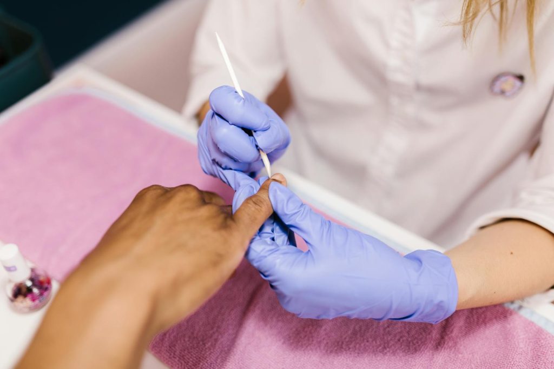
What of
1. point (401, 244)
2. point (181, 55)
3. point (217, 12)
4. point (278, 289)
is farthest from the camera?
point (181, 55)

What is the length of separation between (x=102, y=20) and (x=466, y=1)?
1.35m

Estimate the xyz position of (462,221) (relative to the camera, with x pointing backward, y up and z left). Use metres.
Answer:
(-0.97, -0.08, -0.39)

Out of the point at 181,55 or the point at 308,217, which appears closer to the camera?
the point at 308,217

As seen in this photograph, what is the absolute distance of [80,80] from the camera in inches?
38.0

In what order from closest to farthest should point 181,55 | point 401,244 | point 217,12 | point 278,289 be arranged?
1. point 278,289
2. point 401,244
3. point 217,12
4. point 181,55

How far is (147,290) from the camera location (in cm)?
46

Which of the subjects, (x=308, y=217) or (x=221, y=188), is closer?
(x=308, y=217)

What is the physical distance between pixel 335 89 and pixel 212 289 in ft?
1.75

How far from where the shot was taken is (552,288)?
645 millimetres

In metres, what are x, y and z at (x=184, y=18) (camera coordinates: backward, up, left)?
(-1.41, 0.51, 0.28)

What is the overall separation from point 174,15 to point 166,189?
0.96m

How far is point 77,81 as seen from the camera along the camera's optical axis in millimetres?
962

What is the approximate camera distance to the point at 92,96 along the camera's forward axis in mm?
928

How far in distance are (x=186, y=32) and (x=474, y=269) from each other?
115 centimetres

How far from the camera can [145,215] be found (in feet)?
1.76

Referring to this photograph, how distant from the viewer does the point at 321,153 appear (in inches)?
41.1

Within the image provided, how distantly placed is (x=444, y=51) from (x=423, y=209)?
1.13ft

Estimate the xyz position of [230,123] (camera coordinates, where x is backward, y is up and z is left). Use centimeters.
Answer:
(-62, 8, 6)

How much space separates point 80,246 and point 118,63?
755mm

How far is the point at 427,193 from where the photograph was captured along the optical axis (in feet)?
3.08

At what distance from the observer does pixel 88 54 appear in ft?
4.83
